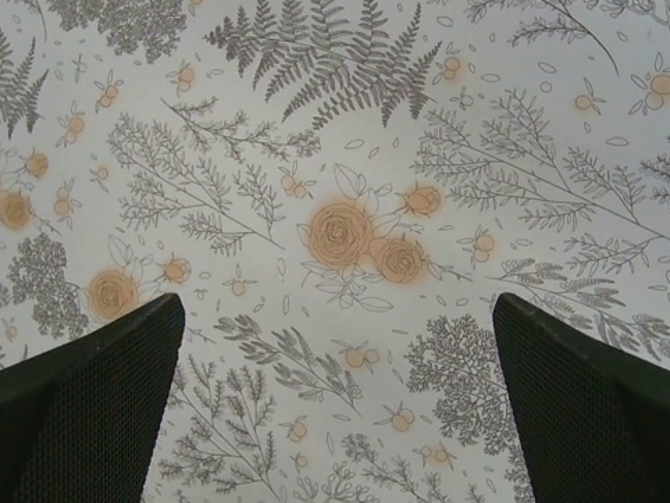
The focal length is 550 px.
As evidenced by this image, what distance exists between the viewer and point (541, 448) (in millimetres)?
115

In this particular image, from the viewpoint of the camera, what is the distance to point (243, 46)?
14.16 inches

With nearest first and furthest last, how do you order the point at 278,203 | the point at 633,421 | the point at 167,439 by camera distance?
1. the point at 633,421
2. the point at 278,203
3. the point at 167,439

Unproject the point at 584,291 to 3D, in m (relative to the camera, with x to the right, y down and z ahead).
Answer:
(0.142, 0.022, 0.308)

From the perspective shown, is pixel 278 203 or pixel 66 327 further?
pixel 66 327

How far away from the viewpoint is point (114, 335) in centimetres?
11.0

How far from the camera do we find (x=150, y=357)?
0.125 meters

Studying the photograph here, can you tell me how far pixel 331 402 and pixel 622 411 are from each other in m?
0.280

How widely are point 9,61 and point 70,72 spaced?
0.057 metres

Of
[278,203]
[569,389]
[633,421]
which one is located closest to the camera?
[633,421]

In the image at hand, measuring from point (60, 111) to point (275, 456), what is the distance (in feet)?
0.949

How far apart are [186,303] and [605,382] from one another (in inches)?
12.62

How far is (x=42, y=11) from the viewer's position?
401mm

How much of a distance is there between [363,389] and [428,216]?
0.115 m

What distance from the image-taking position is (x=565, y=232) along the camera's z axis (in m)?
0.310

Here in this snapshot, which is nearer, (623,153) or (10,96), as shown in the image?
(623,153)

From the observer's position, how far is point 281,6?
1.156 ft

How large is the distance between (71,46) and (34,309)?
195 mm

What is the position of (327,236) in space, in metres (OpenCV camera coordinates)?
(-0.005, -0.009, 0.347)

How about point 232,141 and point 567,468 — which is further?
point 232,141

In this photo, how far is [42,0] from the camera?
401 mm

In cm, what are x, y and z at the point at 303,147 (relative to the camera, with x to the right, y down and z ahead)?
(-2.0, -6.7, 35.0)

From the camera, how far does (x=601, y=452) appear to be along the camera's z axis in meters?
0.088
